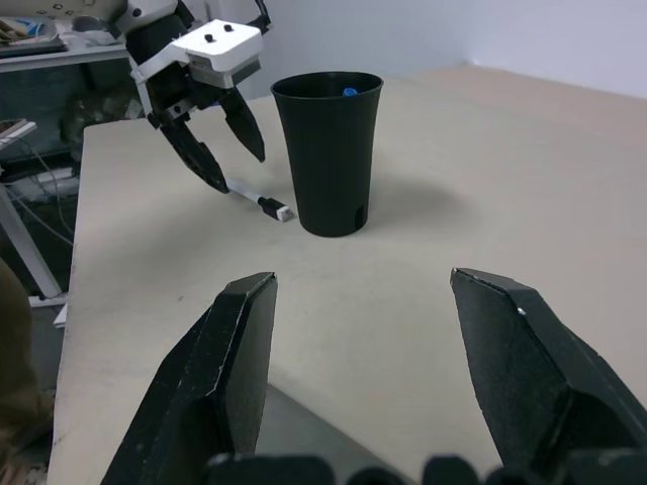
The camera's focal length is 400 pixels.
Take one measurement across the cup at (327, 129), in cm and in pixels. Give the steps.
Actual size ≈ 12.2 cm
Endpoints: (327, 72), (327, 236)
Size in the image = 236 − 72 = 164 px
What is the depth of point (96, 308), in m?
0.258
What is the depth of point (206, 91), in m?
0.291
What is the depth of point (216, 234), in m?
0.324
